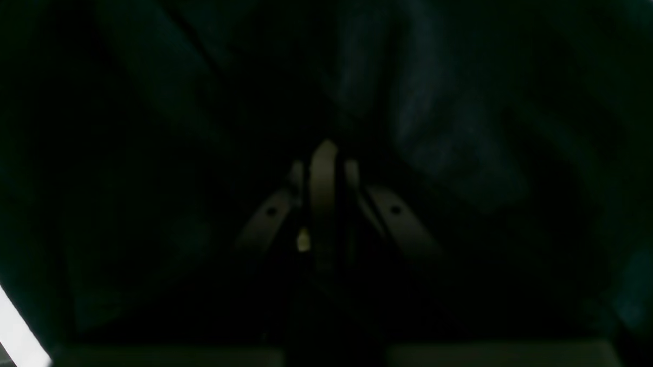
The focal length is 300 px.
Query: If you stretched a string from the spot at (370, 64) straight to the T-shirt at (447, 122), how long would it be? In cm, please. Answer in JSON.
Result: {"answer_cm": 3.8}
Query: Report the depth value at the T-shirt at (447, 122). In cm, please. Answer in JSON.
Result: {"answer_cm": 11.8}
Query: how far between the spot at (425, 150) and the spot at (376, 34)
In cm, please. Answer in JSON.
Result: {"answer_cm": 5.0}
Query: Estimate, in the real 3D scene, the distance from the spot at (402, 56) to the spot at (408, 97). In cm, please. Answer in JSON.
Result: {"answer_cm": 1.6}
